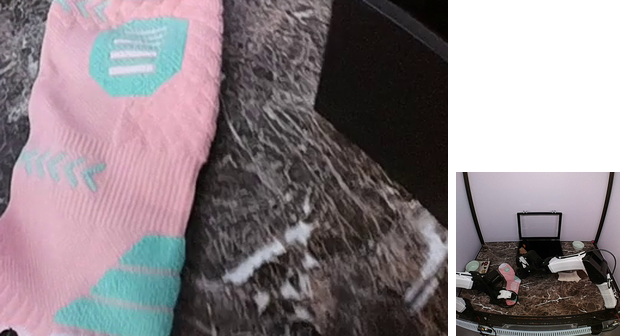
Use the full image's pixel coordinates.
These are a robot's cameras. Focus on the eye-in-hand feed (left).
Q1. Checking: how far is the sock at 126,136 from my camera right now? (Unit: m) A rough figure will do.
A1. roughly 0.16 m

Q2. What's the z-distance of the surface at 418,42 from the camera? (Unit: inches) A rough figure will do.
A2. roughly 4 in

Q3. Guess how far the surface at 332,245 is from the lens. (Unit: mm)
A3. roughly 154 mm

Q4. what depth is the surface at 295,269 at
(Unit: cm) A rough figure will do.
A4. roughly 15 cm

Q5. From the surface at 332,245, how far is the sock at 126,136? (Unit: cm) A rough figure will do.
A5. roughly 9 cm

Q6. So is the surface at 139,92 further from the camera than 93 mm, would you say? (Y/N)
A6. Y

